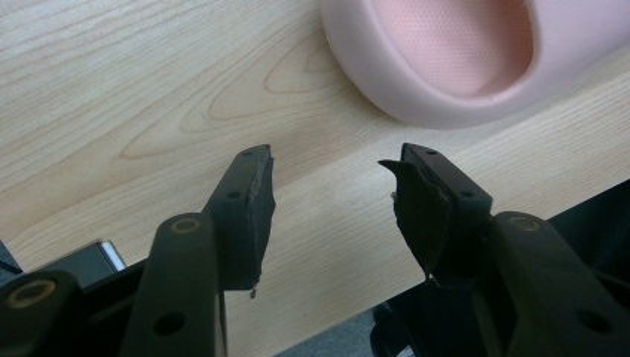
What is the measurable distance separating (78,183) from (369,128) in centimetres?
14.3

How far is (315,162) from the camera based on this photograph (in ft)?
0.533

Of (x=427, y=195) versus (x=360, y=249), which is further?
(x=360, y=249)

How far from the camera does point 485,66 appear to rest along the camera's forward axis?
0.509 ft

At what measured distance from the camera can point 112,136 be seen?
150mm

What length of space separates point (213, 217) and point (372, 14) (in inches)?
3.80

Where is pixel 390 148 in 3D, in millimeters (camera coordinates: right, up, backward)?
(39, 15, -165)

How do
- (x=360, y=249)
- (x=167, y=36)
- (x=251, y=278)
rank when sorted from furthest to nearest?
(x=360, y=249) → (x=167, y=36) → (x=251, y=278)

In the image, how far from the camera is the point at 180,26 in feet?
0.477

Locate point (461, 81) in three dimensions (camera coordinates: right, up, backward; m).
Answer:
(0.072, 0.047, -0.156)

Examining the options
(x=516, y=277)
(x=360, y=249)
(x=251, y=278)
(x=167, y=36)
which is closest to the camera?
(x=516, y=277)

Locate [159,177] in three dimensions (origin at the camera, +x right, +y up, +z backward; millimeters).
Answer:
(-75, 0, -156)

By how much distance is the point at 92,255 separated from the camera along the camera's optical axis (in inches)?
6.15

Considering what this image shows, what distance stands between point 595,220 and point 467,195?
0.563 feet

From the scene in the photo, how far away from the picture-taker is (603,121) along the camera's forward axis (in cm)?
17.5

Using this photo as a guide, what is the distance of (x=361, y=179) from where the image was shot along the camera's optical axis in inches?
6.55

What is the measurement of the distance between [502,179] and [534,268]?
13.1 centimetres

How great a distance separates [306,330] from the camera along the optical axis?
0.583ft

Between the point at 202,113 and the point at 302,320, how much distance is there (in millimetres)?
121

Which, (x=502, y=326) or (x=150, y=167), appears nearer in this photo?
(x=502, y=326)

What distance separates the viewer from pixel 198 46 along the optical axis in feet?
0.484

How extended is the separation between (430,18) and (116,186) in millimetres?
171

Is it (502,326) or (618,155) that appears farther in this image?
(618,155)
